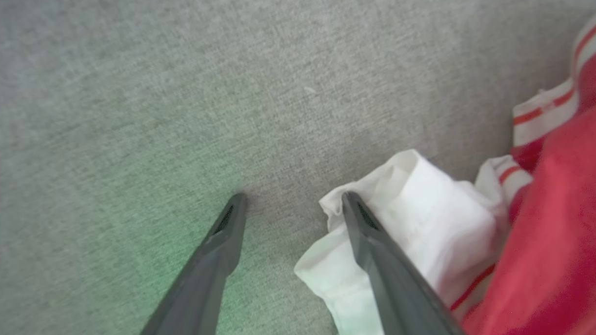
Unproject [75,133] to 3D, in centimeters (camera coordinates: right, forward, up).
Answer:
(-9.1, 9.4, 1.4)

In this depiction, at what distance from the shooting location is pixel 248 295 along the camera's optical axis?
11.5 centimetres

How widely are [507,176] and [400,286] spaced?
84 mm

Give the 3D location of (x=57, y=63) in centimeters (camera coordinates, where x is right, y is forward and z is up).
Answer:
(-9.6, 8.9, 4.2)

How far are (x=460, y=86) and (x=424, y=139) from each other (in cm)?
3.0

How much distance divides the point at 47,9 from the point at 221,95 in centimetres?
7.7

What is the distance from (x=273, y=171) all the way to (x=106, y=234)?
0.255 feet

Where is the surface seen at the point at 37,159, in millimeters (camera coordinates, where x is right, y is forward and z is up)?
(-109, 94, 3)

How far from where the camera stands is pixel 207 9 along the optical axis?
92 millimetres

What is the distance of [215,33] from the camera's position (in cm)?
9.4

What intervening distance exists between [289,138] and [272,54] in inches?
1.38

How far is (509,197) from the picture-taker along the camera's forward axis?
0.098m

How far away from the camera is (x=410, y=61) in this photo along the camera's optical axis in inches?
4.10

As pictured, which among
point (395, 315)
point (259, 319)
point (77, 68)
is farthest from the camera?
point (259, 319)

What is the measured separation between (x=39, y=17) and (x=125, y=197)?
8.0 cm

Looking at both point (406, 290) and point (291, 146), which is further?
point (291, 146)

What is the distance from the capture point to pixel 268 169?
10.4 cm

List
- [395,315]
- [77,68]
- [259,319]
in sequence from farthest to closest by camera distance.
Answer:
[259,319] → [77,68] → [395,315]

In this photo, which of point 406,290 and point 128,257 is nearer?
point 406,290

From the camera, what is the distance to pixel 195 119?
0.321ft

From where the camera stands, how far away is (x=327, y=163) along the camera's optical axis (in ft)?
0.351

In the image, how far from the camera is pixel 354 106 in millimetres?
104
